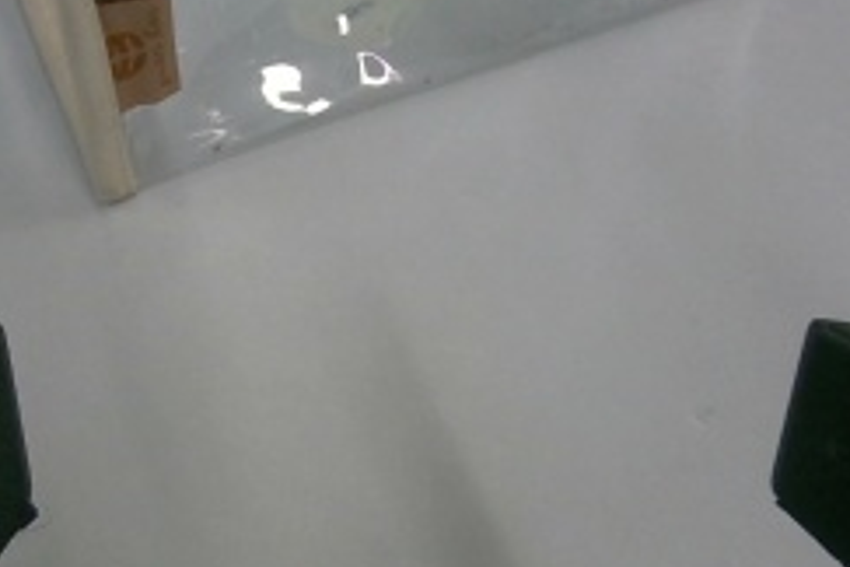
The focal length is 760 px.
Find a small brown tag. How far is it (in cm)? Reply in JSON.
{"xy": [131, 8], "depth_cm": 16.8}
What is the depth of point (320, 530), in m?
0.179
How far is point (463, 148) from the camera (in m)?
0.216
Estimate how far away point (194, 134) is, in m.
0.218
